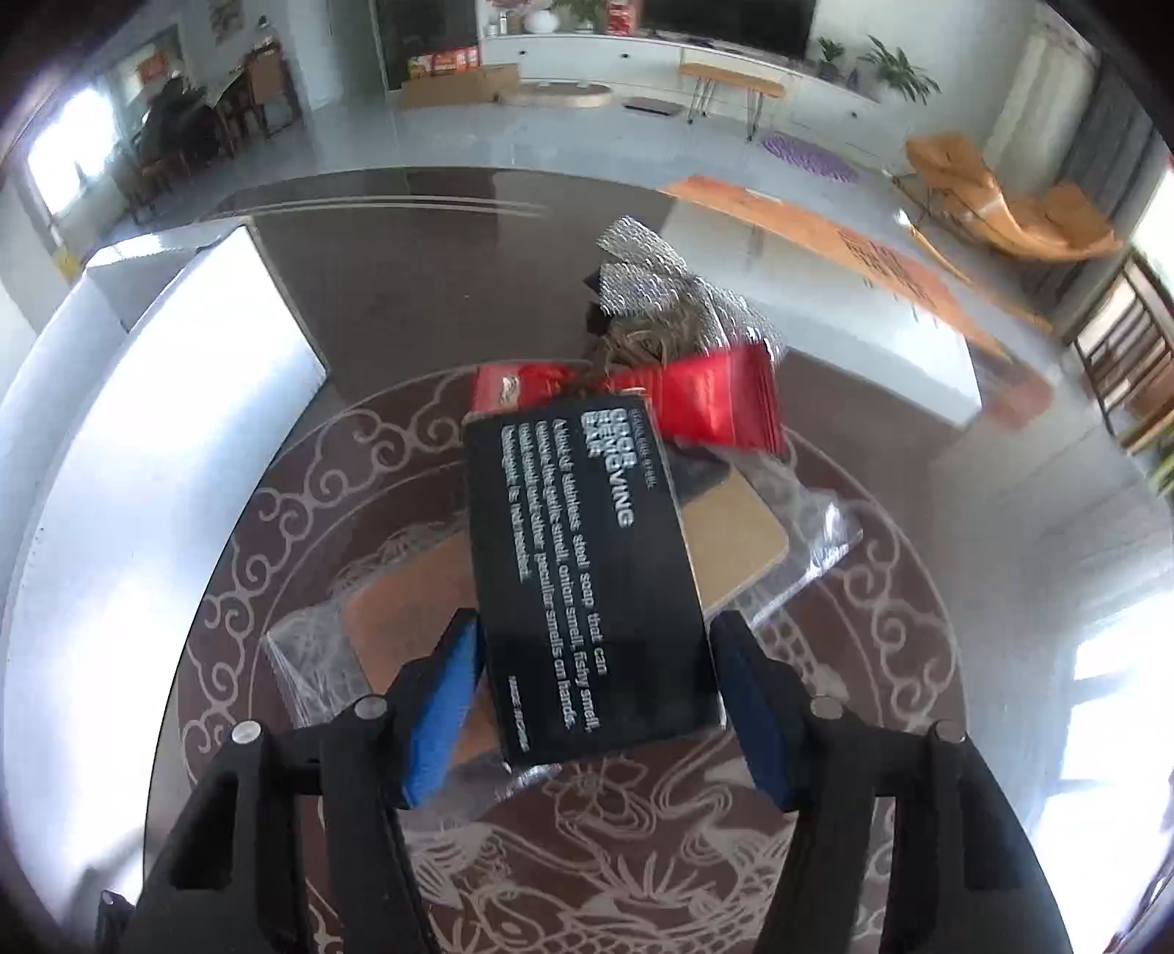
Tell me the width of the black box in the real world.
That'd be about 0.056 metres.
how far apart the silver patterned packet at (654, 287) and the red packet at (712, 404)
0.054 metres or so.
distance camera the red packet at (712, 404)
That's 0.144 metres.
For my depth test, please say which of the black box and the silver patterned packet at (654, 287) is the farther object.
The silver patterned packet, I'd say.
